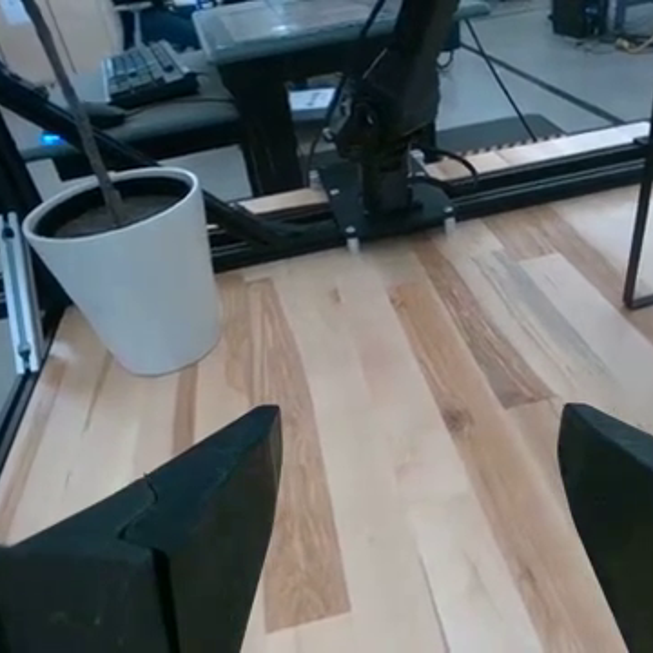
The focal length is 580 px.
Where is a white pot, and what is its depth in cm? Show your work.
Position in the image: (133, 272)
Endpoints: (61, 285), (208, 262)
Apparent size = √((208 − 61)² + (285 − 262)²) = 149 px
Real size ≈ 11.2 cm
Depth = focal length × real size / apparent size = 580 × 11.2 / 149 = 43.6 cm
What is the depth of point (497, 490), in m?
0.362
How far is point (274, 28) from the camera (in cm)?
97.3
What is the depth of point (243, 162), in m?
1.029
